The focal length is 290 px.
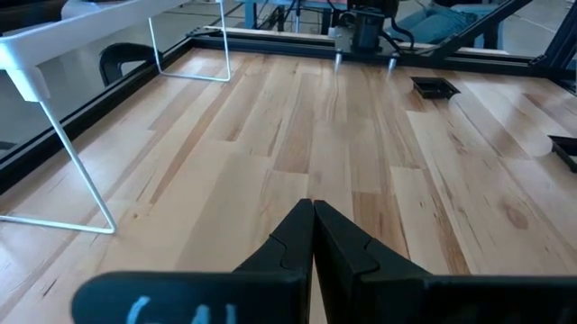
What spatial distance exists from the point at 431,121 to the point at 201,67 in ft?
1.327

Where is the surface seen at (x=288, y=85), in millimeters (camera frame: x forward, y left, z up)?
(493, 4, 136)

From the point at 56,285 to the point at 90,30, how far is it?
6.88 inches

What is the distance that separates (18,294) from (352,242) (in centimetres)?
24.5

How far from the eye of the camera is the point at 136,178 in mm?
294

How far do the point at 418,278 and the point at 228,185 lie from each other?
26.6 cm

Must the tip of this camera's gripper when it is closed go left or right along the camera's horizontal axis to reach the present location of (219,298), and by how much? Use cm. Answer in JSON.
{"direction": "left", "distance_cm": 1.9}

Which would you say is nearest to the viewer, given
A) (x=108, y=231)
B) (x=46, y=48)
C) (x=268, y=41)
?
(x=46, y=48)

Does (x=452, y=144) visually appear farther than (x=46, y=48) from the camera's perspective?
Yes

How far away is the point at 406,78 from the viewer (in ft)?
1.783

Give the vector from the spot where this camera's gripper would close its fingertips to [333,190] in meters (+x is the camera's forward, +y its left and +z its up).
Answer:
(0.187, -0.033, -0.006)

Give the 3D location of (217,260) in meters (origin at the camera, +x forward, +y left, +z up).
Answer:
(0.226, 0.056, -0.074)

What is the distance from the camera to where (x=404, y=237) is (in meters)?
0.253

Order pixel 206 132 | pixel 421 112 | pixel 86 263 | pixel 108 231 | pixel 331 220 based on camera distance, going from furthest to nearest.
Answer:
pixel 421 112 > pixel 206 132 > pixel 108 231 > pixel 86 263 > pixel 331 220

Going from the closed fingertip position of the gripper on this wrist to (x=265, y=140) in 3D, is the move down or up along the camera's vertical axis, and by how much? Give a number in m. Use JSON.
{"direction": "up", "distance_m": 0.049}

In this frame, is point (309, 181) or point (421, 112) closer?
point (309, 181)

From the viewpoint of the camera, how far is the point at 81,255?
0.222 meters

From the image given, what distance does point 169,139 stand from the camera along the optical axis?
351 mm

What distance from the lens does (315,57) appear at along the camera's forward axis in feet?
1.987

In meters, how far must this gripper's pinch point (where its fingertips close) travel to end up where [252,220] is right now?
0.159

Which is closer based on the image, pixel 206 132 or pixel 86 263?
pixel 86 263

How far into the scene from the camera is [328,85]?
50.1 cm

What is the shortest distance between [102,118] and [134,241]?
8.93 inches

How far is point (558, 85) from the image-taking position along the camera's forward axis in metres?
0.548

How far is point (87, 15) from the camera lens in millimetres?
175

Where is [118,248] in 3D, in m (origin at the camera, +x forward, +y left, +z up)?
(0.229, 0.136, -0.066)

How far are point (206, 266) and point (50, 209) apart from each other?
15.8 cm
